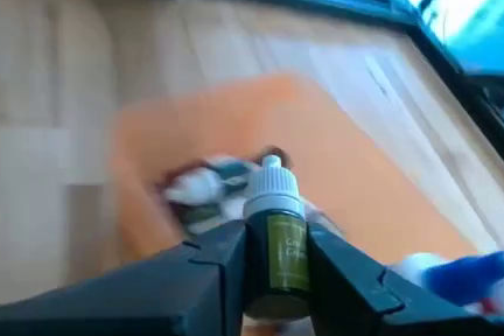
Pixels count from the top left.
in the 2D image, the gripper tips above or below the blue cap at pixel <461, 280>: above
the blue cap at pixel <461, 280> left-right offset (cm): 7 to the right
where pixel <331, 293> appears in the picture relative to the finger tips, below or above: below
